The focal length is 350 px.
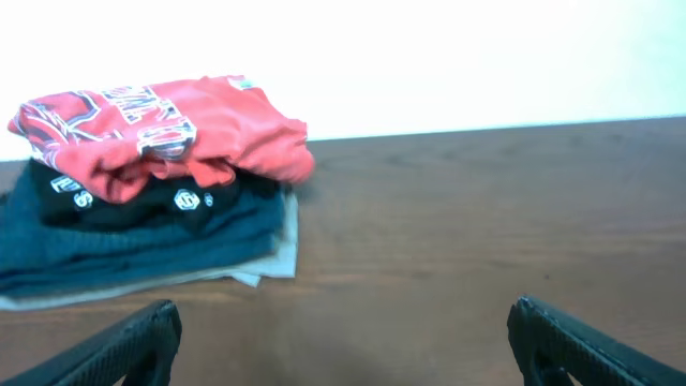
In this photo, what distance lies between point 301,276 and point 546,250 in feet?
0.84

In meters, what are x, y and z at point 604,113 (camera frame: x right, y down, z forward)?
(0.500, -0.156, 0.667)

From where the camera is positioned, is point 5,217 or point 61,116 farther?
point 61,116

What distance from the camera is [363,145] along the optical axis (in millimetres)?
593

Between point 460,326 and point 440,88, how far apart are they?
432 mm

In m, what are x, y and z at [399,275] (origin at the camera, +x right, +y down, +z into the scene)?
(0.052, 0.078, 0.336)

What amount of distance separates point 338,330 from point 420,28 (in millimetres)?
470

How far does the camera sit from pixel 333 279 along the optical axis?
333 mm

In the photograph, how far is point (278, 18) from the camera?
51.1cm

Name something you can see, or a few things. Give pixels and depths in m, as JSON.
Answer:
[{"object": "blue garment", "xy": [97, 249], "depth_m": 0.281}]

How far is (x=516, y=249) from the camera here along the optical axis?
0.37 metres

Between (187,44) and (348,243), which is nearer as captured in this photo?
(348,243)

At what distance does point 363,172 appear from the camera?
51.4 cm

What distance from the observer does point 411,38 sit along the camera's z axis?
0.55 metres

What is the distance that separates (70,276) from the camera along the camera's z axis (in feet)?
0.93

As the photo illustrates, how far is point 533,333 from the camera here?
3.30 inches

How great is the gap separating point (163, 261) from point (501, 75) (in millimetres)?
585

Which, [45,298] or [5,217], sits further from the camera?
[45,298]
